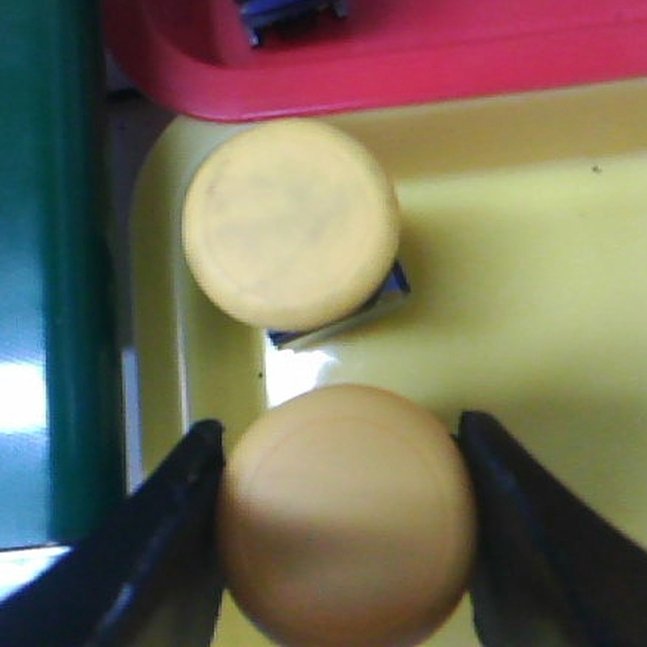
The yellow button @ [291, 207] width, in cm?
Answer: 3.8cm
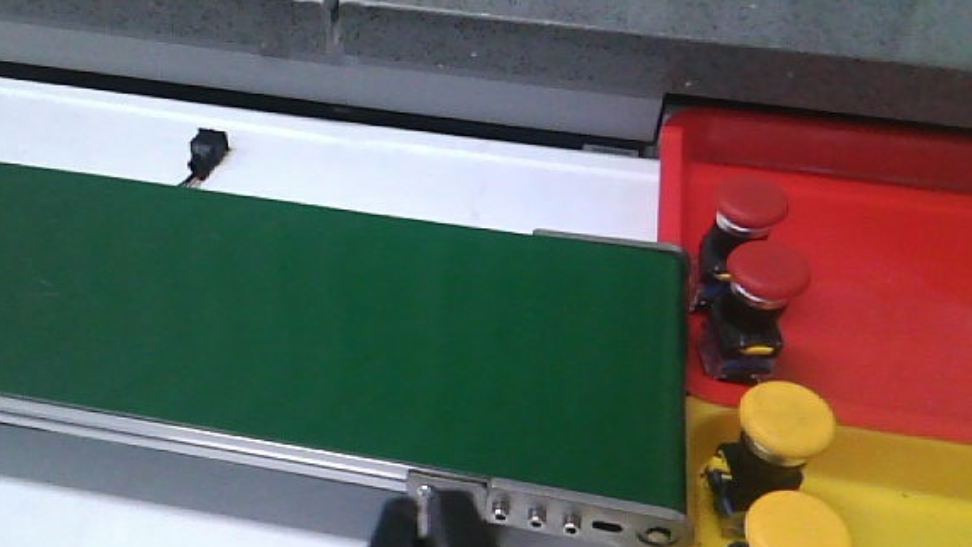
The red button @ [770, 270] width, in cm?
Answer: 3.6cm
